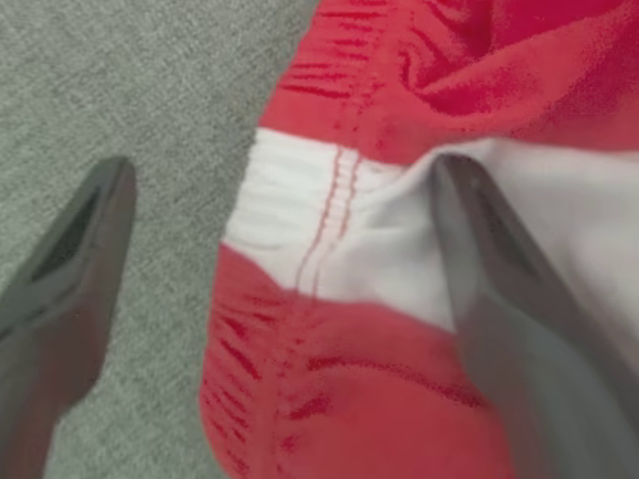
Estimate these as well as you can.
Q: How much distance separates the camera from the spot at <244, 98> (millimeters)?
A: 142 millimeters.
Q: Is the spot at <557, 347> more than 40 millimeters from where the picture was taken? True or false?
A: True.
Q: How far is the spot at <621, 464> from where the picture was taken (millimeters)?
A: 69 millimeters.
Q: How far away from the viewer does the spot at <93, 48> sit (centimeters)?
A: 14.1 centimeters.
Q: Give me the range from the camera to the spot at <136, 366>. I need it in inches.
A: 5.4 inches.
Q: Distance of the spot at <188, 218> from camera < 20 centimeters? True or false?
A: True.
